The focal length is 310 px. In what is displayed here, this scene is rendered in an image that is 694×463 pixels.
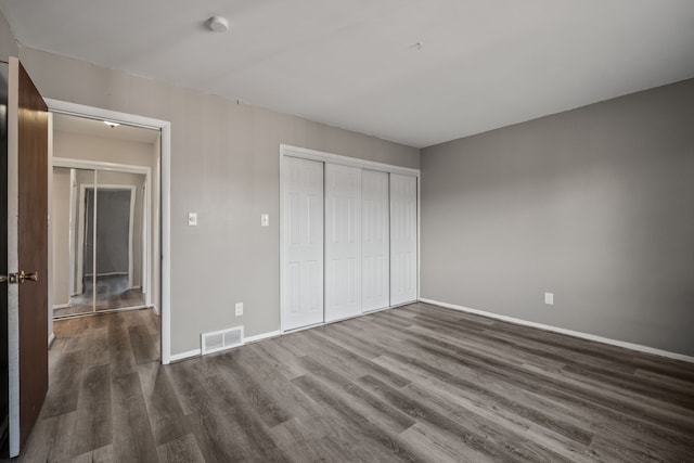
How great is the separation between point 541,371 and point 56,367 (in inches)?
164

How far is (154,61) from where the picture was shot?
2.46m

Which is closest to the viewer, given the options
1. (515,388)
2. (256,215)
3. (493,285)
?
(515,388)

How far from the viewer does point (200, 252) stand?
9.75 feet

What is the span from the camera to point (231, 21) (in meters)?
1.99

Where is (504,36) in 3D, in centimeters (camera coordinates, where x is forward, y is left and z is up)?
(216, -110, 136)

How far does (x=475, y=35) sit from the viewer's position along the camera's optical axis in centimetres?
214

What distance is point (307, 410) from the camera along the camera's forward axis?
81.7 inches

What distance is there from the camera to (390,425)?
191cm

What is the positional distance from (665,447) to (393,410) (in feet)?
4.93

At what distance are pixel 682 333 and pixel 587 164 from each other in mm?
1817

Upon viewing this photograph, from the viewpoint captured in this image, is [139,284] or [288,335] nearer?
[288,335]

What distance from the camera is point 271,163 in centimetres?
346

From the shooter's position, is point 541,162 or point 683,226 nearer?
point 683,226

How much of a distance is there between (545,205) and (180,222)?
13.2 ft

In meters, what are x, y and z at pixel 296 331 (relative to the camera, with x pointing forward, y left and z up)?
(3.62, 0.59, -1.17)

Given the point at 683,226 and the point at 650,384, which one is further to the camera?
the point at 683,226

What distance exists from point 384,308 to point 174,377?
2887mm

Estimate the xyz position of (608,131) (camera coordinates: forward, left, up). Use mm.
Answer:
(3254, -2753, 1049)

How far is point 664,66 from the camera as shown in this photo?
2.57 metres

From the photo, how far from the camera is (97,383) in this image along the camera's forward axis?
2.42 m

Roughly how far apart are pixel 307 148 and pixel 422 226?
7.79ft

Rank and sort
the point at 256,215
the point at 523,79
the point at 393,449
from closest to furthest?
the point at 393,449
the point at 523,79
the point at 256,215
